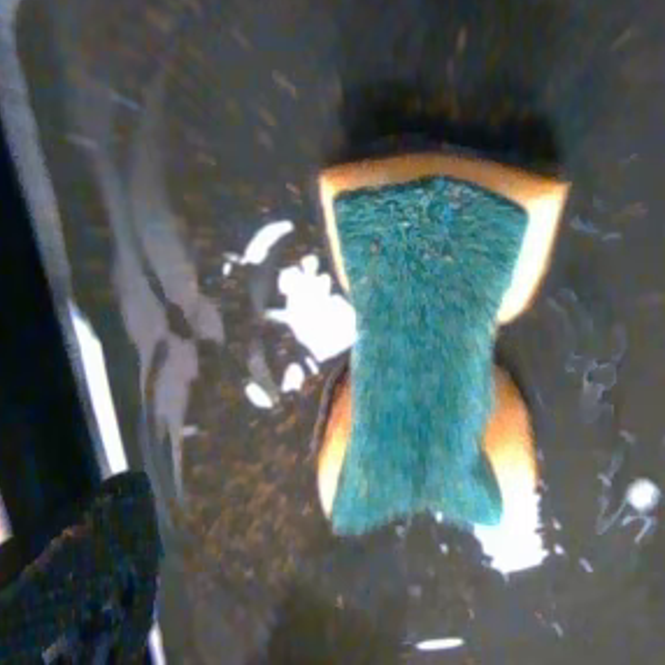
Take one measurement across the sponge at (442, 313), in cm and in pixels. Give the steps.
True size: about 8.6 cm
Edge pixels: (441, 515), (444, 155)
Size in pixels = sqrt((444 - 441)^2 + (515 - 155)^2) = 360 px
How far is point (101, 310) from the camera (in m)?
0.208
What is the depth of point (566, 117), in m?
0.191
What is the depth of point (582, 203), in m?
0.198
